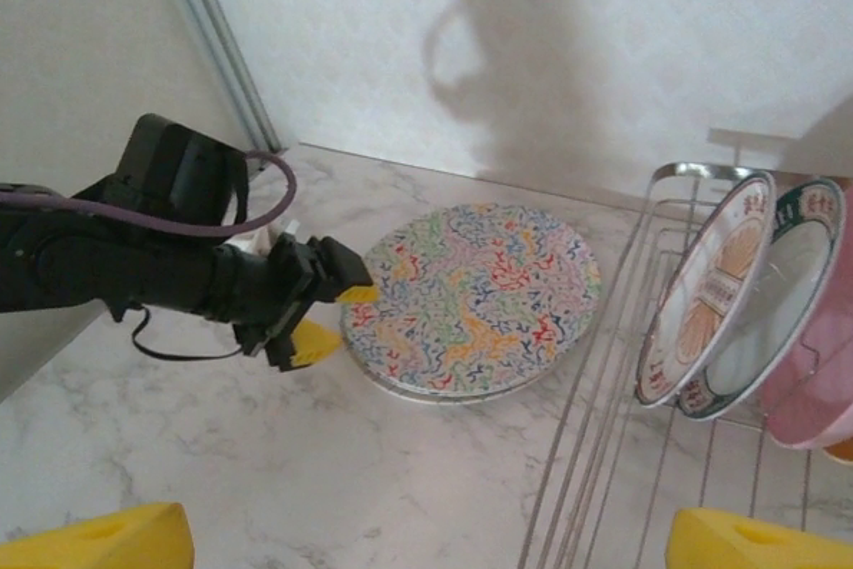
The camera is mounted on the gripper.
Input: Distance, please: fingertips to the dish rack at (x=628, y=463). Give it in meters.
Output: 0.382 meters
Input: Distance, please: fingertips to the white plate at (x=710, y=284). Give it in meters.
Output: 0.392 meters
Input: Distance, please: fingertips to the pink plate at (x=819, y=409). Give it in meters.
Output: 0.329 meters
